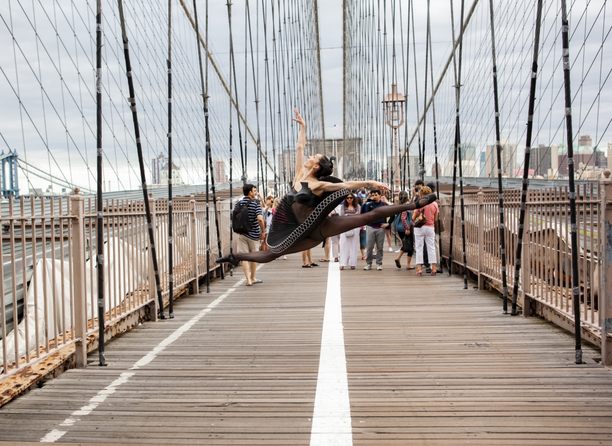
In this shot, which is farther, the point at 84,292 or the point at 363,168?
the point at 363,168

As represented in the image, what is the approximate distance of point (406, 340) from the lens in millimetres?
4543

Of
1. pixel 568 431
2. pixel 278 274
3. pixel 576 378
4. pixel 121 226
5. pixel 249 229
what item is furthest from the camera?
pixel 278 274

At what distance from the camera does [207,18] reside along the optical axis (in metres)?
8.23

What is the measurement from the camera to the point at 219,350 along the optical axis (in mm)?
4354

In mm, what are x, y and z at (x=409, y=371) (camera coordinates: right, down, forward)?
(696, 997, 3717)

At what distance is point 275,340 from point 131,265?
1619 mm

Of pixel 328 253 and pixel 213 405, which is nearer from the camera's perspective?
pixel 213 405

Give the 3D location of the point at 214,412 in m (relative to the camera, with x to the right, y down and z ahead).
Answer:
(-0.51, 1.05, 3.08)

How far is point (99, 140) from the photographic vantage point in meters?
4.08

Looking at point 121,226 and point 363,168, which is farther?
point 363,168

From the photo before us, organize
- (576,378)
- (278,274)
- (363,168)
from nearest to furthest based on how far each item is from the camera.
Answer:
(576,378) → (278,274) → (363,168)

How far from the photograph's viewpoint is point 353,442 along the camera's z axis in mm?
2641

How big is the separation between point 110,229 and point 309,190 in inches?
72.8

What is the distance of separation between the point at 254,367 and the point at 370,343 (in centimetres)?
104

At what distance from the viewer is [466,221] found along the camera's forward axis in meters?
7.90

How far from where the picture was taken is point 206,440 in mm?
2725

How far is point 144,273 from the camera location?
5.47m

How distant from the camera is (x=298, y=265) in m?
9.92

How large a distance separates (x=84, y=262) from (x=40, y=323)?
1363 mm

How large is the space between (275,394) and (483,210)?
4365 mm

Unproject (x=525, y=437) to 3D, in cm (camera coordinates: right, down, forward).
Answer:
(106, 103, 266)

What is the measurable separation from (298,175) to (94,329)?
2.01 metres
